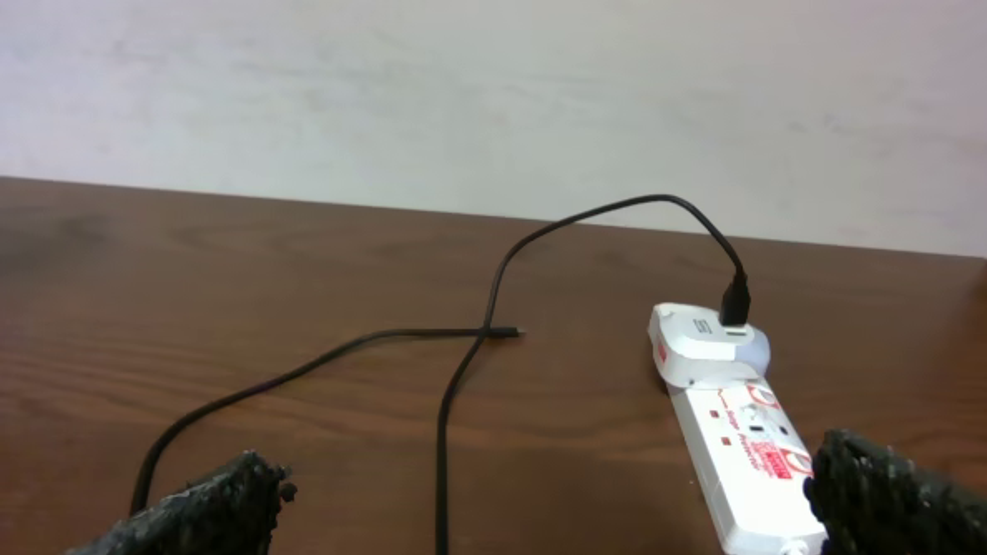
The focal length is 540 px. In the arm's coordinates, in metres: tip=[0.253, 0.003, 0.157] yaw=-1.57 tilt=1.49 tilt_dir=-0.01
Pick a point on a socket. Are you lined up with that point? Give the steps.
Socket: pixel (758, 457)
Going straight down, the gripper lands: below the picture
Offset right in the picture: about 0.135 m
Offset up in the picture: about 0.144 m
Picture right, in the arm's axes = (cos(yaw), sin(yaw)) = (cos(-1.57), sin(-1.57)) = (0.001, -1.000)
Picture up, in the arm's axes = (-sin(yaw), cos(yaw)) = (1.000, 0.001)
Move = offset right * picture right + offset up * picture up = 0.135 * (0.001, -1.000) + 0.144 * (1.000, 0.001) = (0.144, -0.135) m
Goal = tip + move = (0.253, 0.003) + (0.144, -0.135) = (0.397, -0.132) m
Length of the move = sqrt(0.144^2 + (-0.135)^2) = 0.197 m
Lined up (within 0.02 m)? 0.197 >= 0.02, so no
